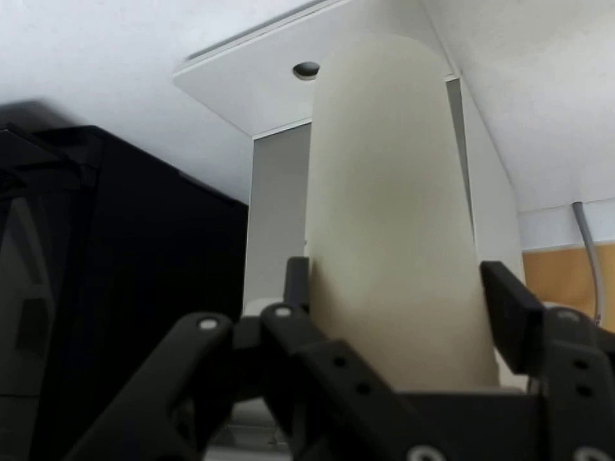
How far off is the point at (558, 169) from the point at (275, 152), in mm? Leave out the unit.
310
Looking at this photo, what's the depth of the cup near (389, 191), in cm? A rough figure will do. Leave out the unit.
16
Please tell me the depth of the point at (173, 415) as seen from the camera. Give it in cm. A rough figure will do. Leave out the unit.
9
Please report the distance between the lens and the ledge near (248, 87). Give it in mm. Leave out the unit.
336
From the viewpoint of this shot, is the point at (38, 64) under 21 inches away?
yes
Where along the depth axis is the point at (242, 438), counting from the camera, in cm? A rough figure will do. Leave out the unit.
32
